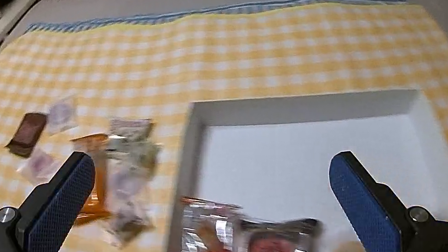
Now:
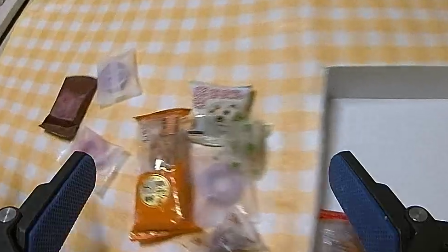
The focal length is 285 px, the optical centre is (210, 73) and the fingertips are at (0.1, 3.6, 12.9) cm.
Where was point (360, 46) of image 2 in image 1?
[235, 88]
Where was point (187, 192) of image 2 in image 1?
[103, 189]
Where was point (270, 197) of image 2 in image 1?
[158, 193]
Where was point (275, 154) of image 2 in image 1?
[163, 164]
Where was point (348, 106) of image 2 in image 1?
[218, 131]
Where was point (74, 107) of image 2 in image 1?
[30, 133]
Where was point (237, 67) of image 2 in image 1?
[144, 107]
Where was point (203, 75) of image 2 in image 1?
[120, 112]
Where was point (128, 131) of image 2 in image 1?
[66, 150]
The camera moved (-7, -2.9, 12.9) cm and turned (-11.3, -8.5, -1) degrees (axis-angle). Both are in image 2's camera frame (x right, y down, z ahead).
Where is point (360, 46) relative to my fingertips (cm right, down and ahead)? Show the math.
Match in image 1: (235, 88)
Lens distortion: too large to triangulate
Estimated depth ≈ 29.0 cm
Right of the camera ≈ 17.0 cm
Down from the camera ≈ -3.1 cm
Offset = (right, down, depth) - fingertips = (17.0, -3.1, 29.0) - (0.1, 3.6, 12.9) = (16.9, -6.7, 16.1) cm
Between the fingers? no
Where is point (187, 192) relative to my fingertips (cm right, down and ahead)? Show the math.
Match in image 1: (103, 189)
Lens distortion: too large to triangulate
Estimated depth ≈ 23.9 cm
Right of the camera ≈ -2.0 cm
Down from the camera ≈ 10.7 cm
Offset = (right, down, depth) - fingertips = (-2.0, 10.7, 23.9) - (0.1, 3.6, 12.9) = (-2.1, 7.1, 11.0) cm
Between the fingers? no
